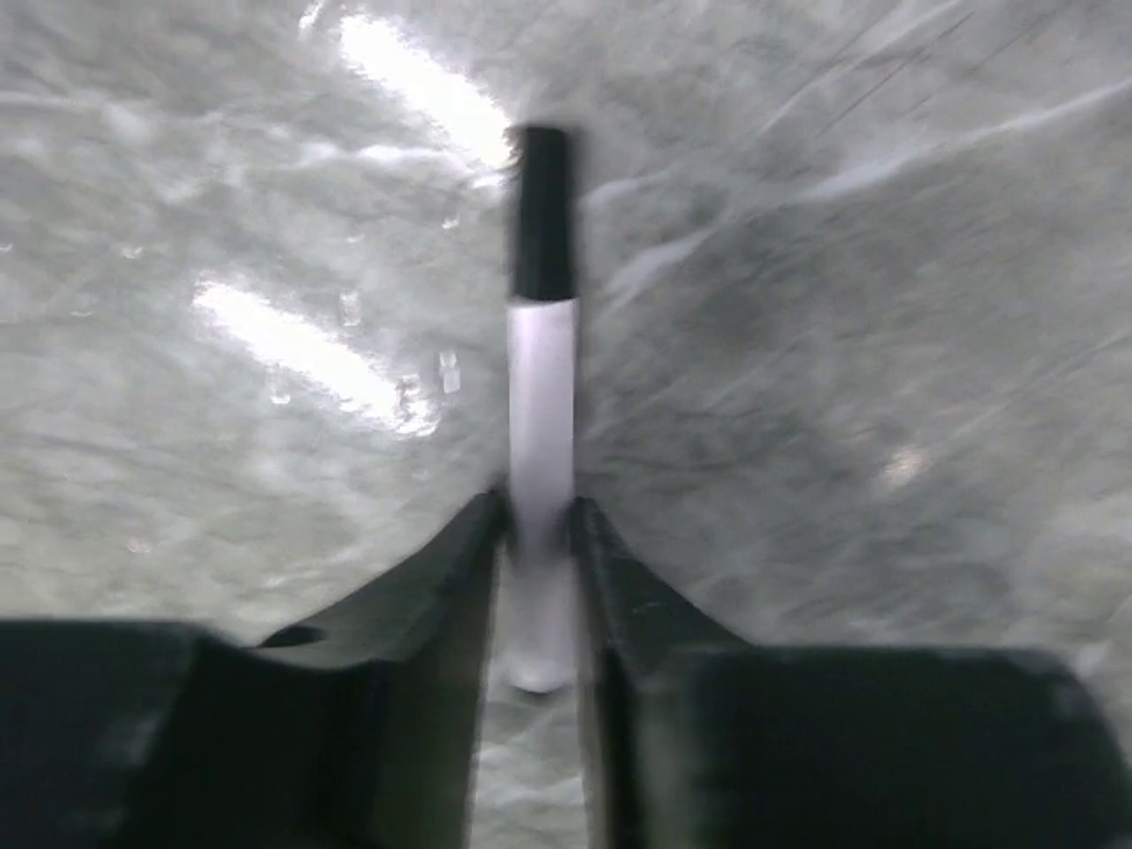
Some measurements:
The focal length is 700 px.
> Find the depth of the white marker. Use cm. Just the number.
13.2
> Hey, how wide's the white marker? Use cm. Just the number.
1.3
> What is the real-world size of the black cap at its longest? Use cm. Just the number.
3.1
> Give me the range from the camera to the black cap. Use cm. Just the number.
12.9
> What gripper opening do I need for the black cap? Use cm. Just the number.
1.0
